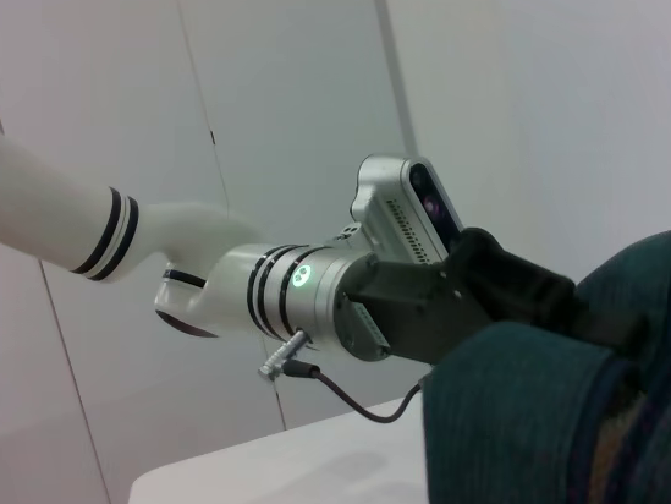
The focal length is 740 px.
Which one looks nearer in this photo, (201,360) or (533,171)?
(533,171)

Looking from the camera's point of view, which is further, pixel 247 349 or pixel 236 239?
pixel 247 349

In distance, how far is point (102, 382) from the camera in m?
1.543

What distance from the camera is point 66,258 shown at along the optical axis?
0.492 meters

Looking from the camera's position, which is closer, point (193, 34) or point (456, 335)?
point (456, 335)

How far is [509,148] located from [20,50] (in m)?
0.986

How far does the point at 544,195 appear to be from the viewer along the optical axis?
0.992 metres

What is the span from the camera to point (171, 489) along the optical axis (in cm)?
67.7

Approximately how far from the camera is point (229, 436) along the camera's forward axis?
1563 mm

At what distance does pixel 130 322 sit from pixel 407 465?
3.390 ft

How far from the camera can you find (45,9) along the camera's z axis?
1471 mm

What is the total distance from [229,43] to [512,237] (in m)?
0.708

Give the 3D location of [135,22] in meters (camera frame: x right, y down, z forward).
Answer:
(-0.387, -0.444, 1.471)

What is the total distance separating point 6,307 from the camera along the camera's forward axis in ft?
4.990

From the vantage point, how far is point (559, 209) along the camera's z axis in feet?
3.164

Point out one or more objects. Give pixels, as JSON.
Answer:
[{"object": "bag", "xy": [526, 447]}]

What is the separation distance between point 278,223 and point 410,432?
875 millimetres

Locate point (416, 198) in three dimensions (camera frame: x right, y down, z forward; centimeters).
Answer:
(5.1, -3.4, 46.8)
